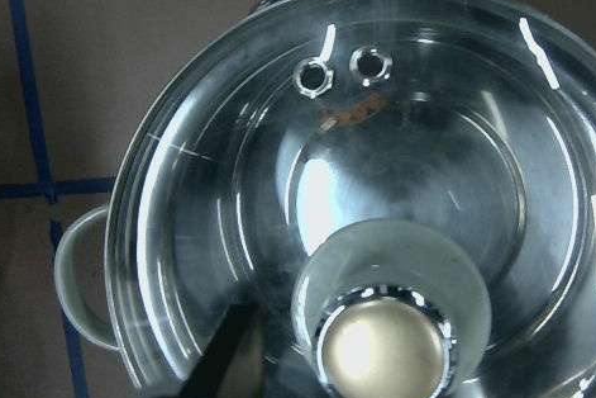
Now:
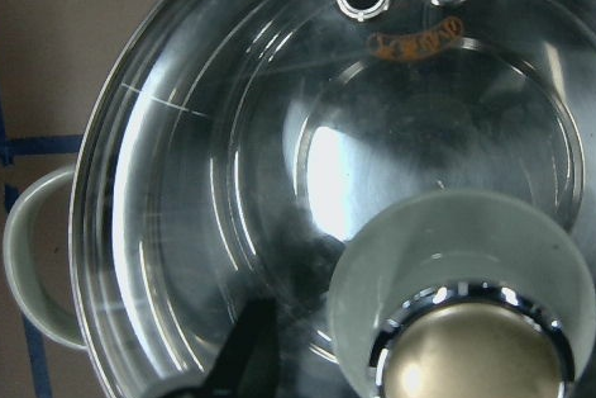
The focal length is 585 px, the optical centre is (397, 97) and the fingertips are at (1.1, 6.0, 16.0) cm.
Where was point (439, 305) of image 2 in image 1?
[365, 298]
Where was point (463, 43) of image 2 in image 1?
[416, 97]
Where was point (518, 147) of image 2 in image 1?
[470, 182]
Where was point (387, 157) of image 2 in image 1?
[361, 192]
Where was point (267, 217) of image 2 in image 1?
[263, 239]
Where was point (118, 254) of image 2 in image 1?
[141, 274]
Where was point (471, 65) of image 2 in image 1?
[426, 116]
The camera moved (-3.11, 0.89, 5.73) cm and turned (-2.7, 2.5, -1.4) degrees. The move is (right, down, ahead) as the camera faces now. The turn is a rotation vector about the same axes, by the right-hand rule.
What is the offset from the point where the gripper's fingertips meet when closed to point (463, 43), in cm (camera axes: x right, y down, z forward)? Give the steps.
Match in image 1: (416, 97)
Lens distortion: small
Corrected for the turn = (416, 97) rotated by (2.7, -2.5, 1.4) degrees = (391, 70)
Disparity in x = 391 − 463 = -72 px
Pixels from centre = 391 − 397 = -6 px
Depth = (focal length × move right − pixels from centre × move ahead) / disparity = (585 × (-3.11) − (-6) × 5.73) / (-72) = (-1819.35 − (-34.38)) / (-72) = -1784.97 / (-72) = 24.8 cm
Right of the camera = (x − centre x) × depth / focal length = (463 − 397) × 24.8 / 585 = 2.8 cm
Down from the camera = (y − centre y) × depth / focal length = (43 − 97) × 24.8 / 585 = -2.3 cm
Offset = (right, down, depth) − fingertips = (2.8, -2.3, 24.8) − (1.1, 6.0, 16.0) = (1.7, -8.3, 8.8) cm
Would closing now pinch that exact spot? no
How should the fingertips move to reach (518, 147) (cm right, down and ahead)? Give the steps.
Match in image 1: (470, 182)
Lens distortion: small
Corrected for the turn = (470, 182) rotated by (2.7, -2.5, 1.4) degrees = (442, 155)
Disparity in x = 442 − 518 = -76 px
Pixels from centre = 442 − 397 = 45 px
Depth = (focal length × move right − pixels from centre × move ahead) / disparity = (585 × (-3.11) − 45 × 5.73) / (-76) = (-1819.35 − 257.85) / (-76) = -2077.2 / (-76) = 27.3 cm
Right of the camera = (x − centre x) × depth / focal length = (518 − 397) × 27.3 / 585 = 5.6 cm
Down from the camera = (y − centre y) × depth / focal length = (147 − 97) × 27.3 / 585 = 2.3 cm
Offset = (right, down, depth) − fingertips = (5.6, 2.3, 27.3) − (1.1, 6.0, 16.0) = (4.5, -3.7, 11.3) cm
Would closing now pinch that exact spot? no
